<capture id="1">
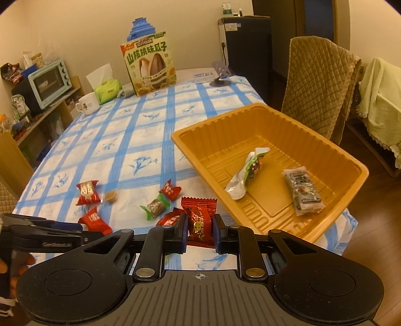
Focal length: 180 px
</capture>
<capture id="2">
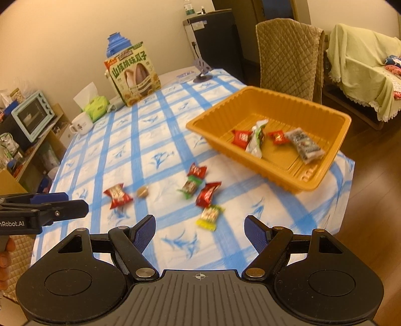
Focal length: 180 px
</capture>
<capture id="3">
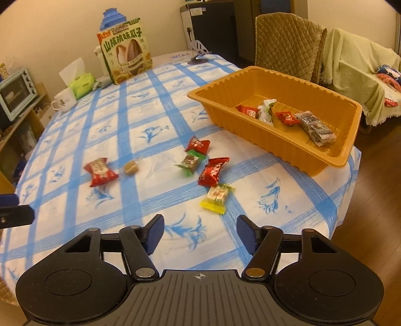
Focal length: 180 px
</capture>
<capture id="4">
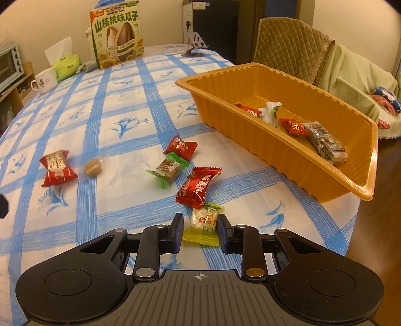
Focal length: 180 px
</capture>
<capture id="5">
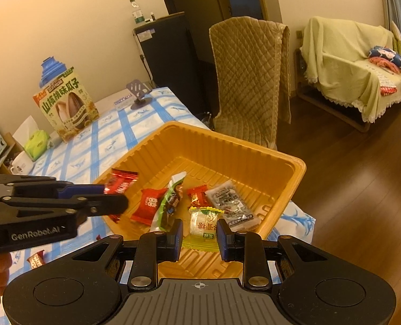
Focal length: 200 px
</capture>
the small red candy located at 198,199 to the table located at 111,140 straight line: 38 cm
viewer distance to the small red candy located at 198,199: 28 cm
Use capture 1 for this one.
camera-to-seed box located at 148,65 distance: 64 cm
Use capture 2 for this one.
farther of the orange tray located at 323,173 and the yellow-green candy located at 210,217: The yellow-green candy
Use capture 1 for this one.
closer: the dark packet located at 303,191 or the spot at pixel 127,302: The spot at pixel 127,302
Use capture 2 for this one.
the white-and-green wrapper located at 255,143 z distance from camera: 34 cm
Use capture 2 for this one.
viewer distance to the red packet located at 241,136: 36 cm
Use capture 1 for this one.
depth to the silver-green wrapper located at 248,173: 27 cm
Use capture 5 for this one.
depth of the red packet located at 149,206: 29 cm
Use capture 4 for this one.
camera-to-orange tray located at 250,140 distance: 21 cm
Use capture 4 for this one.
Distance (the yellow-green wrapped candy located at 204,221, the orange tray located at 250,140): 12 cm
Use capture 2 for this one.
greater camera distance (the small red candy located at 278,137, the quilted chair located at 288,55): The quilted chair
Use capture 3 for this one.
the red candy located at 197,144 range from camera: 29 cm
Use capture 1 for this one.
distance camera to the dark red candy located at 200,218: 14 cm
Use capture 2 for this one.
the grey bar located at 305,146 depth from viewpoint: 30 cm
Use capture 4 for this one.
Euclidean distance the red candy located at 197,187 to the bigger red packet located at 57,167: 18 cm
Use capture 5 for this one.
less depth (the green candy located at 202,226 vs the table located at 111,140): The green candy
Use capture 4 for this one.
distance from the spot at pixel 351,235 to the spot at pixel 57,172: 36 cm
